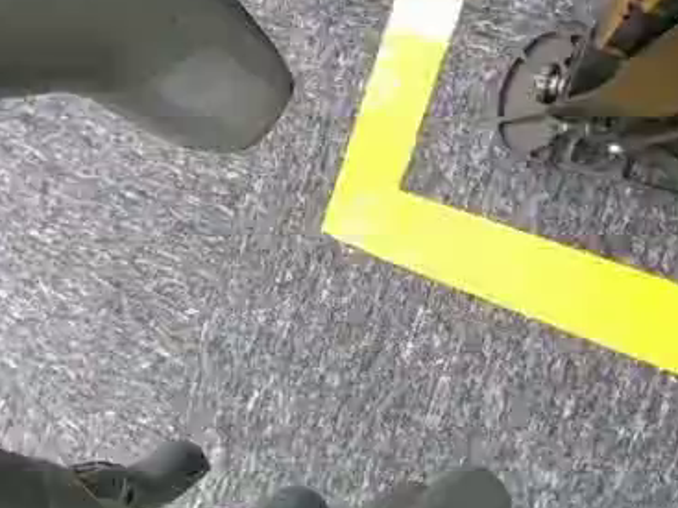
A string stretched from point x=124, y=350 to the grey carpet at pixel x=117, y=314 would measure 0.041 m.
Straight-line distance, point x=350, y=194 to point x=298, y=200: 0.057 m.
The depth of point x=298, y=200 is 0.774 m.
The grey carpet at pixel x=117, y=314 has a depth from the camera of 0.887 m.
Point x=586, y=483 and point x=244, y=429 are 0.331 m apart.
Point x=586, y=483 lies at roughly 0.623 m from the camera.
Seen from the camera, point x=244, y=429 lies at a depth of 0.789 m.
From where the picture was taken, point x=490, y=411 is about 0.665 m away.
